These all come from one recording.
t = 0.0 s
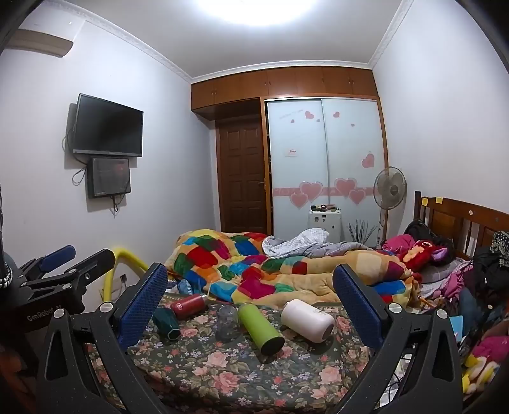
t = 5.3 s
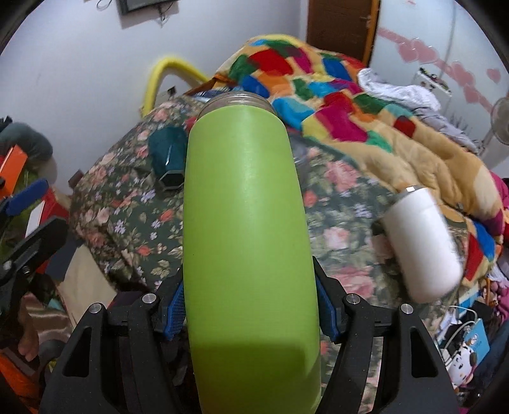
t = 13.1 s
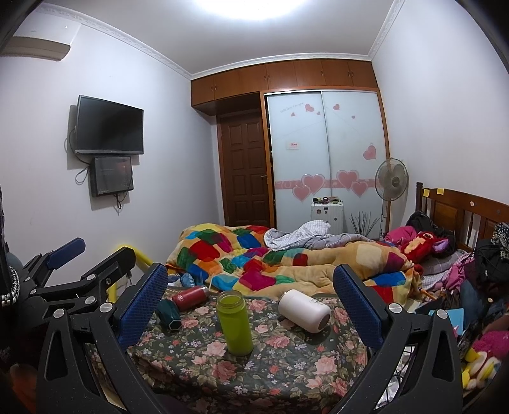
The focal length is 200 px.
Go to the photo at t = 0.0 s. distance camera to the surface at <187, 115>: 239 cm
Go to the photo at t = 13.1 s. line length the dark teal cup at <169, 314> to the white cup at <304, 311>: 38 cm
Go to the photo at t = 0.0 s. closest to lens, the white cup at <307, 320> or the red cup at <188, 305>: The white cup
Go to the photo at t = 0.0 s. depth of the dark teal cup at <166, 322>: 45 cm
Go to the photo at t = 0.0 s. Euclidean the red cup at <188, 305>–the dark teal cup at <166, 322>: 11 cm
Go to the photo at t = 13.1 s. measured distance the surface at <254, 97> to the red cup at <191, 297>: 256 cm
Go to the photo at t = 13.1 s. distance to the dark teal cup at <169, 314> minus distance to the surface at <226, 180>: -271 cm
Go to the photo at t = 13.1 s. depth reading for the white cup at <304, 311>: 43 cm
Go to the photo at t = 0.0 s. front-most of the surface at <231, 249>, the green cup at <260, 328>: The green cup at <260, 328>
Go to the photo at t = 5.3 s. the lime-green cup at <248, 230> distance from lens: 7 cm
